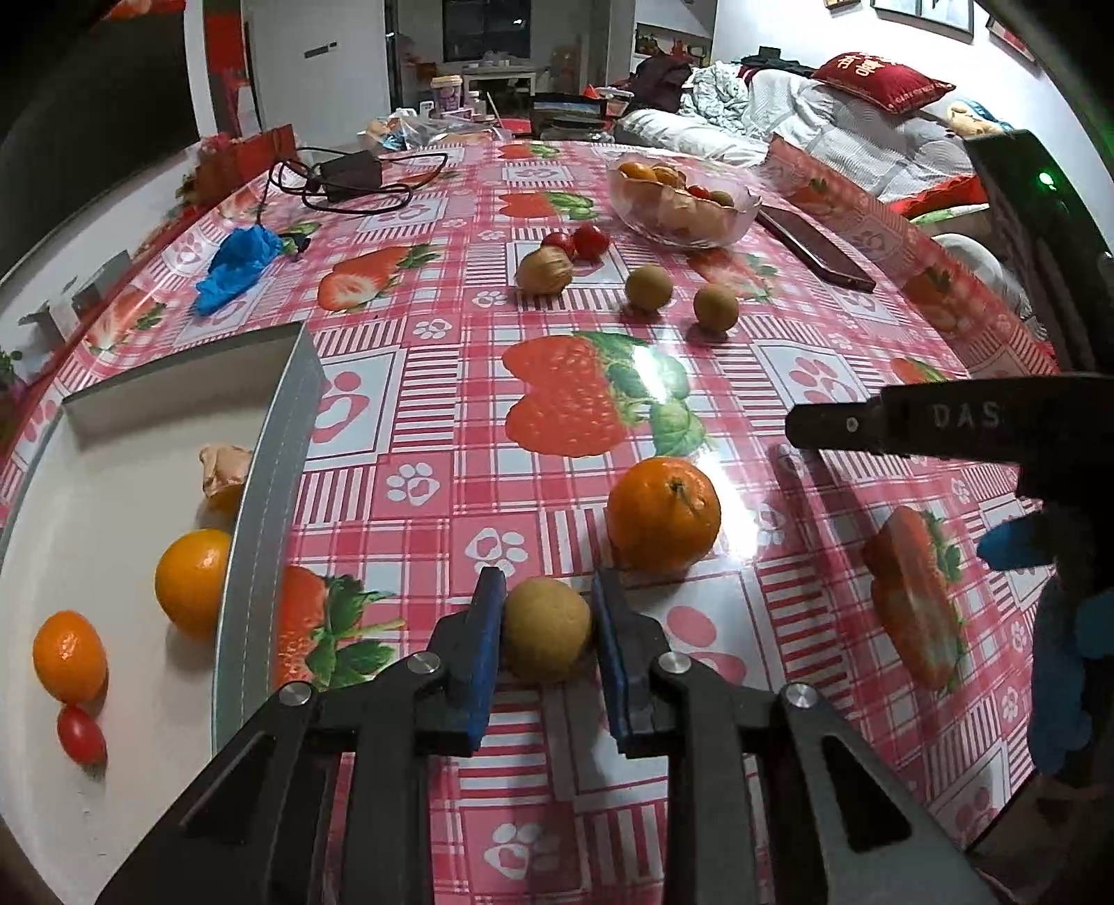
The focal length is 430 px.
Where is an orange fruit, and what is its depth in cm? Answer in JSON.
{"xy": [663, 507], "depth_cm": 11.2}
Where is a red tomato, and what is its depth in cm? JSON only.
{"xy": [590, 240], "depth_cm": 24.1}
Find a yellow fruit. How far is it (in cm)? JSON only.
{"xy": [191, 570], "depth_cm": 8.9}
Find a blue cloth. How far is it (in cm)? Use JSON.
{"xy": [237, 265], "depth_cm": 24.9}
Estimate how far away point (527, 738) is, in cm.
10.1
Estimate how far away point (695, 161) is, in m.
0.49
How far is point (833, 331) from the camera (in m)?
0.23
